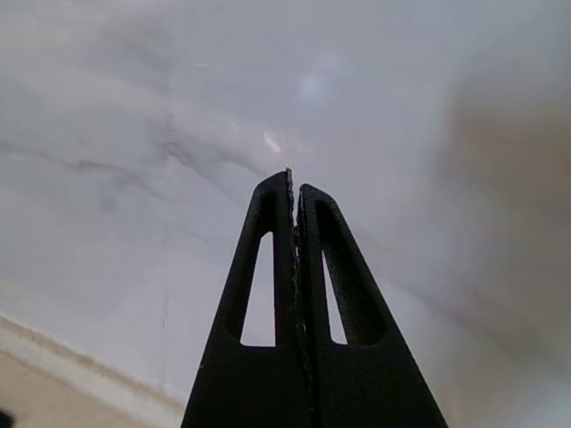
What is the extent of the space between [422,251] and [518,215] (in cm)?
5.6

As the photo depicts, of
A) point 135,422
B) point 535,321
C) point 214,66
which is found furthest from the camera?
point 135,422

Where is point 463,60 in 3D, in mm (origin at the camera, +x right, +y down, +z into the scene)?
(71, -62, 216)

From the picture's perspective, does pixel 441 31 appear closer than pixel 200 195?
Yes

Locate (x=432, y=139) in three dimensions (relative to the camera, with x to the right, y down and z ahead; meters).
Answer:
(0.067, -0.034, 0.245)

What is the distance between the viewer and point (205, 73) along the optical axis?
25.8 centimetres

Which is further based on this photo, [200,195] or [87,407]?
[87,407]

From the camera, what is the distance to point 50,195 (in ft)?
1.19

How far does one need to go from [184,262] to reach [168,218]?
1.57 inches

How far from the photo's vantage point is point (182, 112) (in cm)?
27.7

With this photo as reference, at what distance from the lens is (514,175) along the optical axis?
0.809ft

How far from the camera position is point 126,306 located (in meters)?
0.43

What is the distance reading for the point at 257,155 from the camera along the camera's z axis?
29.0 cm

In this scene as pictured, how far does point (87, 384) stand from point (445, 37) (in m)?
0.46

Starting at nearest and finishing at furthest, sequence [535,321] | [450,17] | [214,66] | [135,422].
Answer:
[450,17] → [214,66] → [535,321] → [135,422]

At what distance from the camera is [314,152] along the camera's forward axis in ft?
0.89

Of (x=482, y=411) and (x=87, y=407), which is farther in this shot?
(x=87, y=407)

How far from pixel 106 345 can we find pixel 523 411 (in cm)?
34.4

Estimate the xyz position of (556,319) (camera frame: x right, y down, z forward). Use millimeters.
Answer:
(153, 60, 307)

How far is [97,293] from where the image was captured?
0.43 meters

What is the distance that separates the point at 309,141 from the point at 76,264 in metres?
0.25

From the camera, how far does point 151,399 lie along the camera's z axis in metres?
0.49

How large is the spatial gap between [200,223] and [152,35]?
13.7cm
